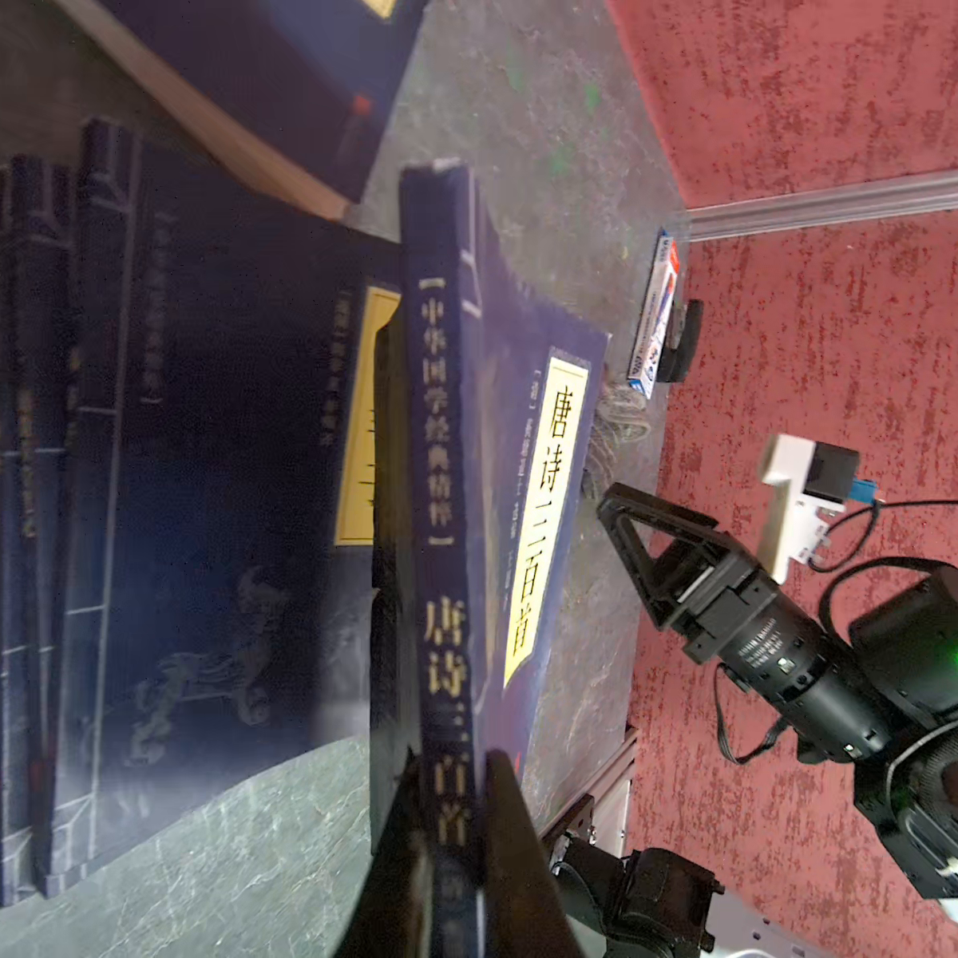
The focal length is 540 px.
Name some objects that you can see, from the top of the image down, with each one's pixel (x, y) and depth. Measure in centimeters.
black plastic object: [676, 359], 69.6 cm
black plastic object: [705, 587], 31.5 cm

